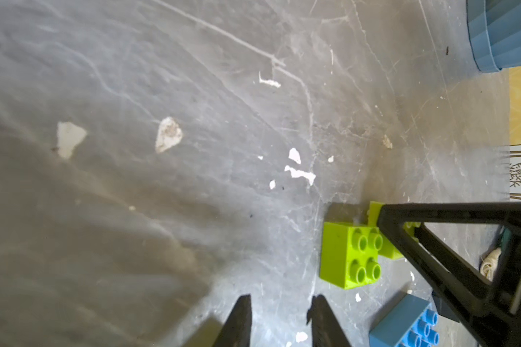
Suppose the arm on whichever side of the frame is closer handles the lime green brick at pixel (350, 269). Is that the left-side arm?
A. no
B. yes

A.

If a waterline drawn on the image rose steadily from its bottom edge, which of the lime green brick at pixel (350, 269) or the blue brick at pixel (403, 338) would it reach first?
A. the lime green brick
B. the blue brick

B.

